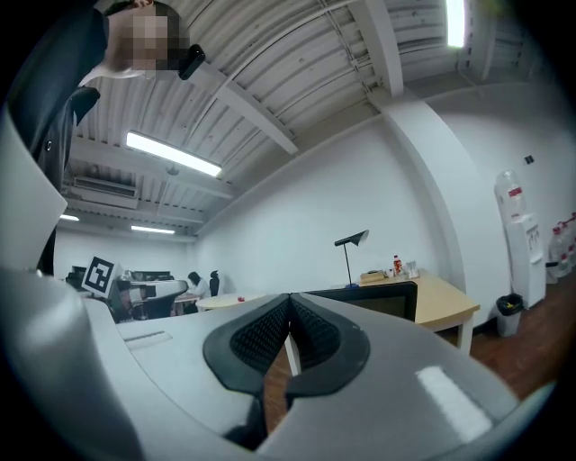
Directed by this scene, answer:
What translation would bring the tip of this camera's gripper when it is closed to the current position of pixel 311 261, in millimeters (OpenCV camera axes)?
(292, 420, 1667)

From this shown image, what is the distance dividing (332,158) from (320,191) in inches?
19.56

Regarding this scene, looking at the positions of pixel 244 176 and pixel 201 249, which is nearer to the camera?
pixel 244 176

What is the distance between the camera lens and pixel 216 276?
9.414 ft

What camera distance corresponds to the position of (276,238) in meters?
2.168

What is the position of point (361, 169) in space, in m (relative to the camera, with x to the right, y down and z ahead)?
(0.877, -0.702, 1.502)

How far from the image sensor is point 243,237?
8.797 feet

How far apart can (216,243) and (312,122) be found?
11.456 feet

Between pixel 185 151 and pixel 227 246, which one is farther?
pixel 227 246

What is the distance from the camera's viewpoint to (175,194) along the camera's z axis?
8.925ft

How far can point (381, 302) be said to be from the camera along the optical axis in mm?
346

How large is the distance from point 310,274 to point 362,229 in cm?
87.6

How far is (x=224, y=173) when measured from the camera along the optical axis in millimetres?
2546

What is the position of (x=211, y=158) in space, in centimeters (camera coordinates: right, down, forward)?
(-142.6, -120.9, 208.5)

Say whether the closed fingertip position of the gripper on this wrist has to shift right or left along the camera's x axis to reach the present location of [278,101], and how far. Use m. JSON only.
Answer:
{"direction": "left", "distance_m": 0.153}

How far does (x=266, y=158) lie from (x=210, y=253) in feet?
9.941

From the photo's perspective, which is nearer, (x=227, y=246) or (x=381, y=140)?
(x=381, y=140)

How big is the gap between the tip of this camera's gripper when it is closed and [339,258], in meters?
1.612

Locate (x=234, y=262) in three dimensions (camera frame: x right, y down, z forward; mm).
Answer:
(-1230, 794, 2796)

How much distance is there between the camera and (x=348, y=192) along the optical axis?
1577 mm

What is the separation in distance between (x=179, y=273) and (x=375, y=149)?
6348 millimetres

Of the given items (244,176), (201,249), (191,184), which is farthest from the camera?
(201,249)

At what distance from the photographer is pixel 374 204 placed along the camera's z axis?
1.391 m

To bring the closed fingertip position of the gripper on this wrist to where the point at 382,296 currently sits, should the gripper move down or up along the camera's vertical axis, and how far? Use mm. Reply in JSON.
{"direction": "down", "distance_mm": 163}

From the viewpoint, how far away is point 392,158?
1.282 metres

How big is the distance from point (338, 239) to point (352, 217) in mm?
307

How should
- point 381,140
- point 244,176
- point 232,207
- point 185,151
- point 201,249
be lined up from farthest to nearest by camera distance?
point 201,249
point 232,207
point 244,176
point 381,140
point 185,151
